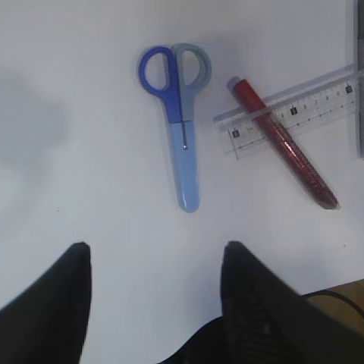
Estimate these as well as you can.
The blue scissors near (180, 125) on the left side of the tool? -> No.
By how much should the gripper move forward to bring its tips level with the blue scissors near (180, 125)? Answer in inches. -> Approx. 6.4 in.
